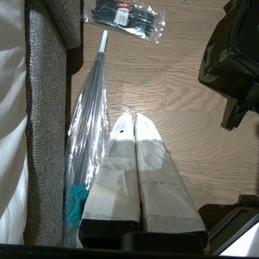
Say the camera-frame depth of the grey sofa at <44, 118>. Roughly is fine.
36 cm
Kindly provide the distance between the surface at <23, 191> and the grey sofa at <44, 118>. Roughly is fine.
13 cm
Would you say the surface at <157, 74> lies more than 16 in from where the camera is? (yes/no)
Yes
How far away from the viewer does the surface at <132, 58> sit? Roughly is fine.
67 cm
